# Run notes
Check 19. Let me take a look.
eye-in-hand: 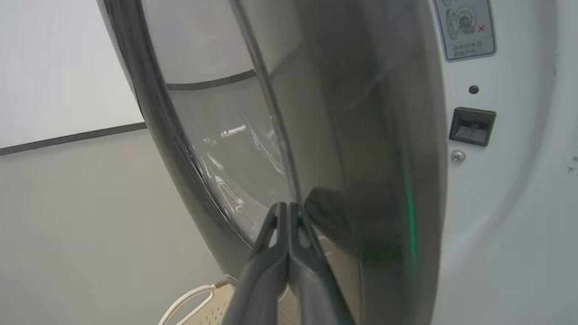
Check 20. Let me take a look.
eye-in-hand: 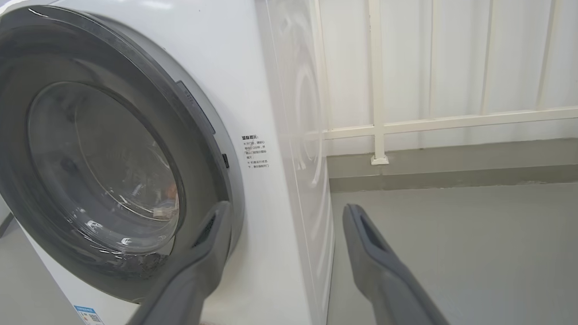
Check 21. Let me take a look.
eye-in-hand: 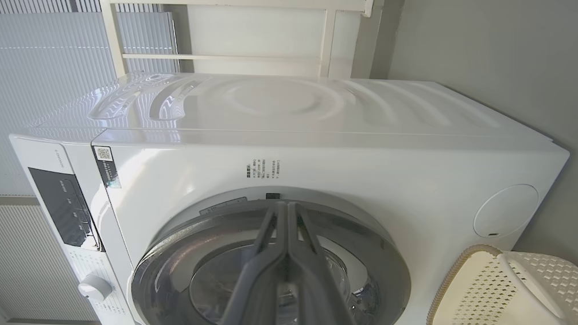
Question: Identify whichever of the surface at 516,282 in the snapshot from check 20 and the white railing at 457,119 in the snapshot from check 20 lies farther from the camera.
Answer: the white railing at 457,119 in the snapshot from check 20

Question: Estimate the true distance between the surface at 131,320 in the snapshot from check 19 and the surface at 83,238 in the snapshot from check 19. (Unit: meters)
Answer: approx. 0.372m

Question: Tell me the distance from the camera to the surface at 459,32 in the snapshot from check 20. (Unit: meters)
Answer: approx. 0.934m

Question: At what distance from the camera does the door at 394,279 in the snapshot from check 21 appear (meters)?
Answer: approx. 0.425m

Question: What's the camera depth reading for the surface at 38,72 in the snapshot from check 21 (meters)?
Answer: approx. 1.026m

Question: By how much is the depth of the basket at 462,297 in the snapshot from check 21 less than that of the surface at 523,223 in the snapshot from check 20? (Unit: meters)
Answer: 0.325m

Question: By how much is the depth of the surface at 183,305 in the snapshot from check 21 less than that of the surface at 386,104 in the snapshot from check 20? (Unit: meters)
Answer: 0.581m

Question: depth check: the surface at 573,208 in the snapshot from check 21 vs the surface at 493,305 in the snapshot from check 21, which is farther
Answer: the surface at 493,305 in the snapshot from check 21

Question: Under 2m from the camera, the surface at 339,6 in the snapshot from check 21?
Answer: yes

